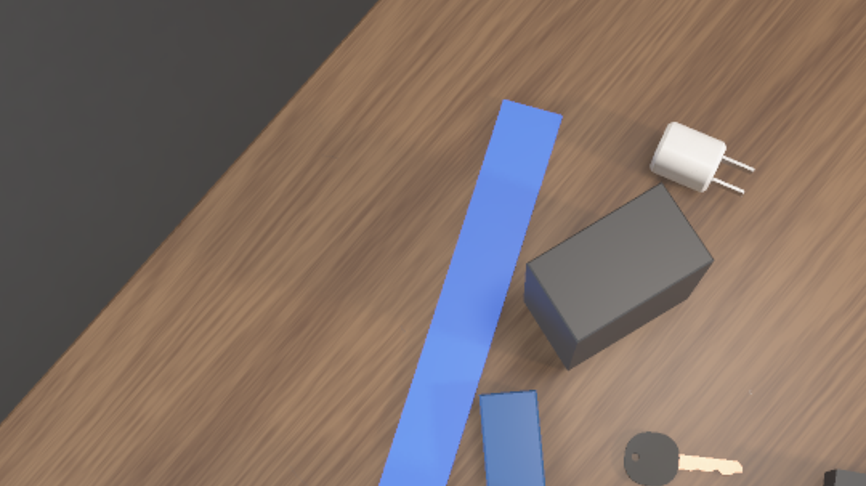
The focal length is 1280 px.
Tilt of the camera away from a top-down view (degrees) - 14°
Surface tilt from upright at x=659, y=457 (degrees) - 90°
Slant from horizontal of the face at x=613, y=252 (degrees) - 0°
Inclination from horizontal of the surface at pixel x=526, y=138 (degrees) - 0°
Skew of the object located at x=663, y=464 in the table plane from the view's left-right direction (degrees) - 7°
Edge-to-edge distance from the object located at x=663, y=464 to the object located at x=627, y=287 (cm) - 4.5 centimetres
